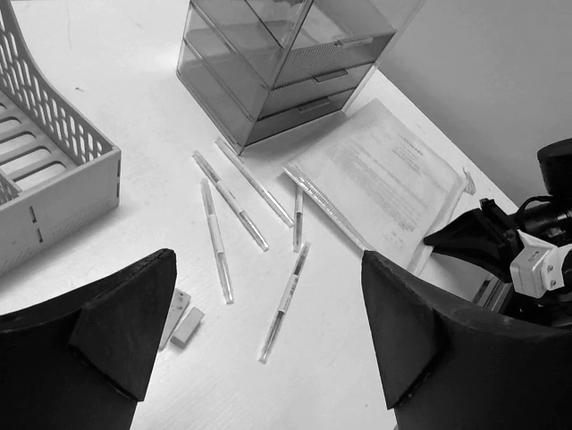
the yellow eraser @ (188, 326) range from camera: 12.5in
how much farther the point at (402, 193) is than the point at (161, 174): 6.2in
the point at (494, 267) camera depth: 17.4in
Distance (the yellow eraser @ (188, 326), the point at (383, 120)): 20.8in
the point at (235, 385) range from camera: 12.9in
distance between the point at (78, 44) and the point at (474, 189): 27.5in
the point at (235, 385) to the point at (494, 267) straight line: 13.7in
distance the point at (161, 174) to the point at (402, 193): 14.7in
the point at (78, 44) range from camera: 18.4in
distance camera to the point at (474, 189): 26.2in
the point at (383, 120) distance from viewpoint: 26.2in
